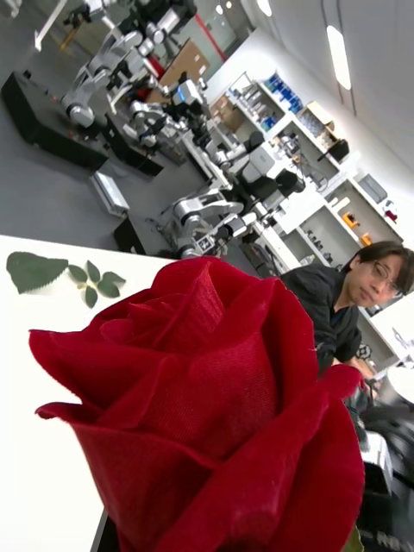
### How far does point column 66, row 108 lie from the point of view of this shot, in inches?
Somewhere near 102.0 in.

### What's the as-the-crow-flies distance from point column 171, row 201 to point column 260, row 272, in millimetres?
Roughly 1633 mm in a straight line.

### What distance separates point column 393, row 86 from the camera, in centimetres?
Its depth is about 386.3 cm.

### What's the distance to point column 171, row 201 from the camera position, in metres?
Around 4.059 m.

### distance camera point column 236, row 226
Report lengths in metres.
It's roughly 2.166 m from the lens.

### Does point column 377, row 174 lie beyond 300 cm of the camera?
yes

